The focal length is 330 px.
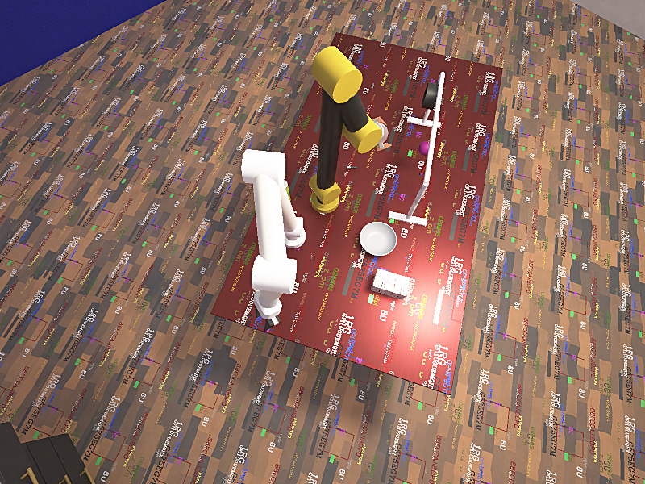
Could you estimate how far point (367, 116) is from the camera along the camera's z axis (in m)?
0.965

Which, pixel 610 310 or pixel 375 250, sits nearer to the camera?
pixel 375 250

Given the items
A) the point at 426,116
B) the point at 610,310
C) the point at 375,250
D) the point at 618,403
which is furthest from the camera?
the point at 610,310

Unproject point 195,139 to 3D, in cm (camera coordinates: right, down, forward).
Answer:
(-91.3, -73.9, 234.7)

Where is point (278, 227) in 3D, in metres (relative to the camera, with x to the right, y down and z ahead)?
(-0.099, -0.033, 0.733)

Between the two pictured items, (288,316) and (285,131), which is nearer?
(288,316)

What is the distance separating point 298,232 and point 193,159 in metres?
1.434

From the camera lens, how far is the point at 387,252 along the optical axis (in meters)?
1.306

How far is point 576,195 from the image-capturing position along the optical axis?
2.152 m

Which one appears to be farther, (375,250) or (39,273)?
(39,273)

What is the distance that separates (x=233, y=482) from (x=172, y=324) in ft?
2.810

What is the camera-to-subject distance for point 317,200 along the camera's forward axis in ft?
4.577

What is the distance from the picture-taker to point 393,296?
1259mm

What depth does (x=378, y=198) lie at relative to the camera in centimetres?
143.6

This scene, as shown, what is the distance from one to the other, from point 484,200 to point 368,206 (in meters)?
1.136

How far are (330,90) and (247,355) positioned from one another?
4.785 feet

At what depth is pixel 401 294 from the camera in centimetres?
120.9

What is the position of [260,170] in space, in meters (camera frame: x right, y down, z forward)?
(-0.139, -0.161, 0.737)

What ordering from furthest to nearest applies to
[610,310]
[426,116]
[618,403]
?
1. [610,310]
2. [618,403]
3. [426,116]

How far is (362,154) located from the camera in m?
1.525

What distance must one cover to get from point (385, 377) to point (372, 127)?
1.332m

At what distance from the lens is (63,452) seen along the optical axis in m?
1.543

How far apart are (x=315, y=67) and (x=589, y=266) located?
81.55 inches
